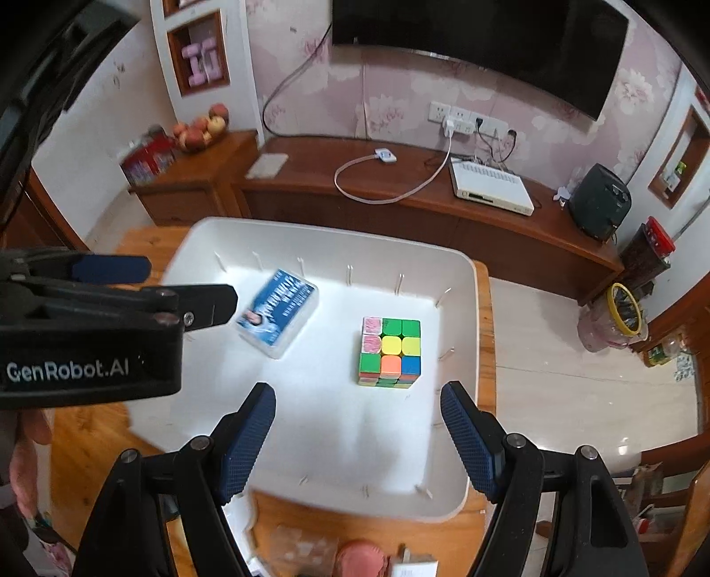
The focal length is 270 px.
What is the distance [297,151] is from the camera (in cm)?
96.6

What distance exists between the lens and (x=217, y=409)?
0.819 feet

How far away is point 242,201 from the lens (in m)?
0.946

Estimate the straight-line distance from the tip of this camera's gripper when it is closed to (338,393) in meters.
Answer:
0.146

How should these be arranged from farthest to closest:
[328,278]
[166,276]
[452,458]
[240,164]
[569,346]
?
[569,346] → [240,164] → [328,278] → [166,276] → [452,458]

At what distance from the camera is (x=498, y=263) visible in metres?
1.030

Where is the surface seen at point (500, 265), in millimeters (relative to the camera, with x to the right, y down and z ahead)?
(597, -206, 1034)

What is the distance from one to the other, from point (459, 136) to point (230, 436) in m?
1.226

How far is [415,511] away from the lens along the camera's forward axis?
162mm

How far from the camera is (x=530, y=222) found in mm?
823

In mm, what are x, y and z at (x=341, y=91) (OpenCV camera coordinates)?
(-68, -881, 820)

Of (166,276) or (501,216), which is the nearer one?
(166,276)

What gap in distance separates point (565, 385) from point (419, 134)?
48.57 inches

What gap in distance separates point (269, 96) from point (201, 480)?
4.272 ft

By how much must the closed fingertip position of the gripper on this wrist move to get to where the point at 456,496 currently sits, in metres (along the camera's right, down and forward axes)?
(0.070, 0.098, 0.030)

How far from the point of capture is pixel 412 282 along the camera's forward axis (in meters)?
0.301

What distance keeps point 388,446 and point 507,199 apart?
36.31 inches

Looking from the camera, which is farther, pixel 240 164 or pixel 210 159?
pixel 240 164

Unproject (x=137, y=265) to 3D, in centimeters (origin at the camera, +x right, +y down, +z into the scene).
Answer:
(-13.6, -3.0, 12.5)

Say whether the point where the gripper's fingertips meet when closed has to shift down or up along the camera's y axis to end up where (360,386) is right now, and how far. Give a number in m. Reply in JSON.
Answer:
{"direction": "down", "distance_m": 0.037}

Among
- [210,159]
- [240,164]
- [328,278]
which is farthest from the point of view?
[240,164]

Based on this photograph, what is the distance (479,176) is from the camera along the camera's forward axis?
0.856 meters

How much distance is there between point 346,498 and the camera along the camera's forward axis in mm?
182

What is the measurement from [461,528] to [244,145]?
1.216 m

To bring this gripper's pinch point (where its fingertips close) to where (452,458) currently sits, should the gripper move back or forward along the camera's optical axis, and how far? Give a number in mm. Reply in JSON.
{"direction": "forward", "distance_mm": 63}

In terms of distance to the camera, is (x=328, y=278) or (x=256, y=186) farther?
(x=256, y=186)

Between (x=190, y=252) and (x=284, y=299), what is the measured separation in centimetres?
12.3
